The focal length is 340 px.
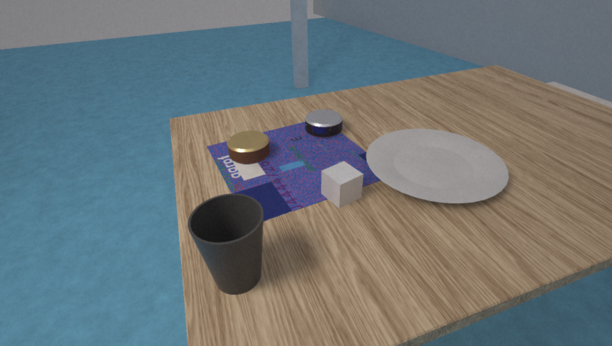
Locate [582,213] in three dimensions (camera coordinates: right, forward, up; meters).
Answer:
(0.441, 0.540, -0.065)

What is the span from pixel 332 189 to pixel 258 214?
0.578 feet

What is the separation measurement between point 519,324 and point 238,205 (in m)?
1.063

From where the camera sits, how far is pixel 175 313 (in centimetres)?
111.0

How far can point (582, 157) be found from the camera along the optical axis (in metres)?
0.672

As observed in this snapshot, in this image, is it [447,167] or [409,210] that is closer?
[409,210]

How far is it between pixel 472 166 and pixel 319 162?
292 mm

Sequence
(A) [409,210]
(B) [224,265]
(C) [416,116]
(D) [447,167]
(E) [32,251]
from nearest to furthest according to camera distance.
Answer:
(B) [224,265] < (A) [409,210] < (D) [447,167] < (C) [416,116] < (E) [32,251]

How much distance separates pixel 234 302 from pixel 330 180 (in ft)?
0.777

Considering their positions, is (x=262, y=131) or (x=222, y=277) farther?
(x=262, y=131)

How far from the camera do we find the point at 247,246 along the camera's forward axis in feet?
1.243

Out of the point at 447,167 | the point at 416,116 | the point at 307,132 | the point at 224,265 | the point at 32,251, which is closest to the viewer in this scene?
the point at 224,265

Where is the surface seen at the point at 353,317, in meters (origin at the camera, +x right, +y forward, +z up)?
(0.056, 0.403, -0.172)

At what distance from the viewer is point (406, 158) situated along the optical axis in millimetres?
673

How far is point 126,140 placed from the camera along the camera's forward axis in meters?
2.069

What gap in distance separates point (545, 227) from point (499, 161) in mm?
161

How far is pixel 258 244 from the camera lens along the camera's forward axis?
39.9cm

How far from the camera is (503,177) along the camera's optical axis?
23.49 inches

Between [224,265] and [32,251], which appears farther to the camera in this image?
[32,251]

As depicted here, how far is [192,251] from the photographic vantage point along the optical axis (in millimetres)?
494

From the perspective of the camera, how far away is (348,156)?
0.691 m

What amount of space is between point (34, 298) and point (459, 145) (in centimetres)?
142.5

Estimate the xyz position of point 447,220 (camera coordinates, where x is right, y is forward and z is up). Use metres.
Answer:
(0.222, 0.534, -0.076)
